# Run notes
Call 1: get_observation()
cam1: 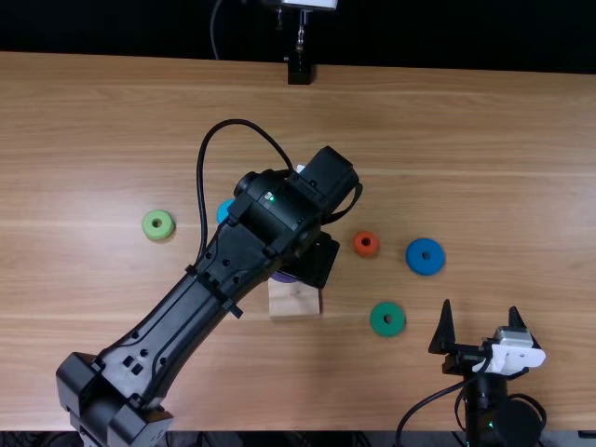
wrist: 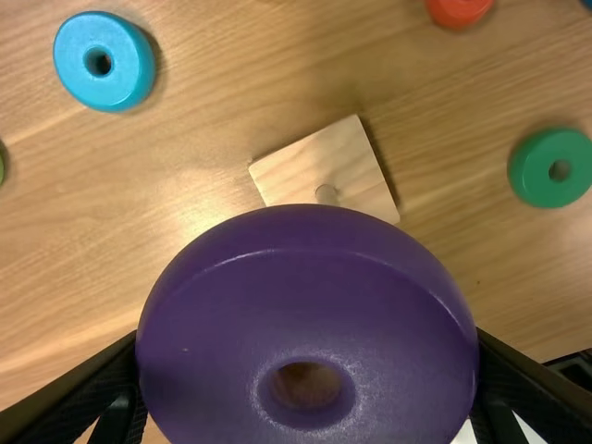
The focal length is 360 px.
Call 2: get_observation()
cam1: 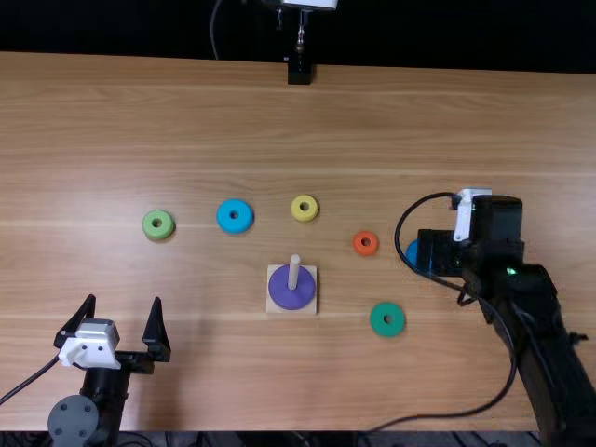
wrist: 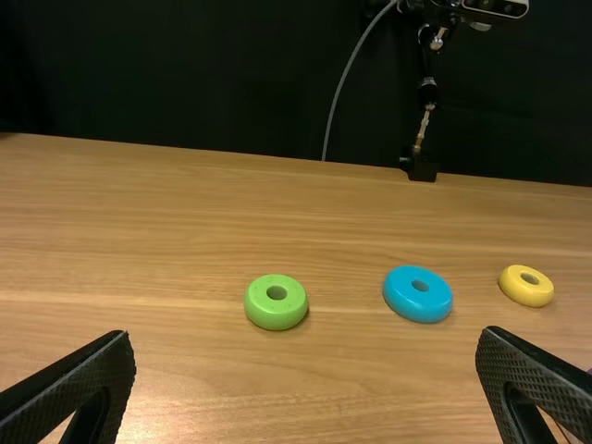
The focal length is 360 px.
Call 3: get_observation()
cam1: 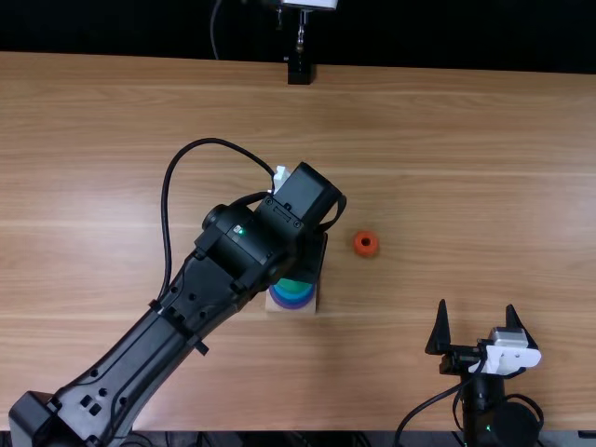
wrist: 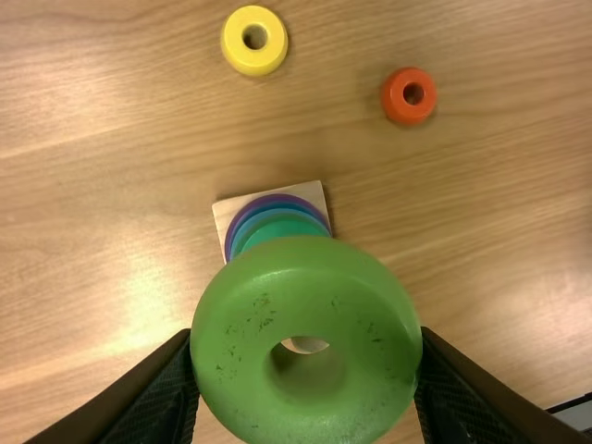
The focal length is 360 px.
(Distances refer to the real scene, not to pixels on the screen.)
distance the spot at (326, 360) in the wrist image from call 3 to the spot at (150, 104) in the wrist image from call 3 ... 0.249 m.
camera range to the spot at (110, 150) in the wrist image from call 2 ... 0.540 m.
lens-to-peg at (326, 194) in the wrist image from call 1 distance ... 0.252 m.
